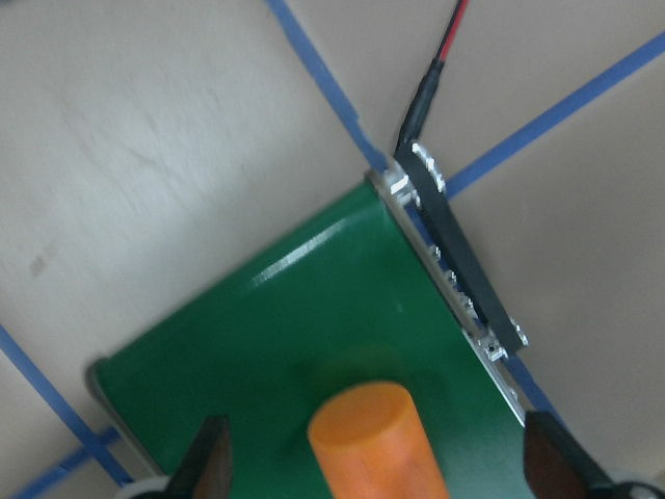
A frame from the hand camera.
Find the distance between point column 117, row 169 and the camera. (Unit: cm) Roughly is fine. 27 cm
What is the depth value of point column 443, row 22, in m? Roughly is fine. 0.26 m
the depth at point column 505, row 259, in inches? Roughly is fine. 11 in
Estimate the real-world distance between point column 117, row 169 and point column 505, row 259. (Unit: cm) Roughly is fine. 23 cm
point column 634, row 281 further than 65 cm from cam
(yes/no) no
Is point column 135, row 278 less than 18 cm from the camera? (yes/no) no
